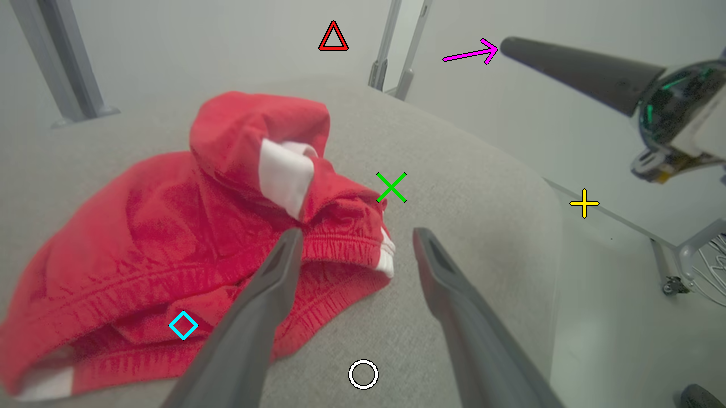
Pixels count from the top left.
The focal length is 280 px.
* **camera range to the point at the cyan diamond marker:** 5.3 inches
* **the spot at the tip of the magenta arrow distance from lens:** 36.3 inches
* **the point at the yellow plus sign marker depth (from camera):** 37.0 inches
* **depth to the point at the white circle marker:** 6.5 inches
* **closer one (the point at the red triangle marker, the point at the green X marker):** the point at the green X marker
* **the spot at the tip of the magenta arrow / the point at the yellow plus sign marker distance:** 24.0 inches
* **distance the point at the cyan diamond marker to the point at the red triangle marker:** 38.2 inches
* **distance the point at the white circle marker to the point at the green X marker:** 7.8 inches
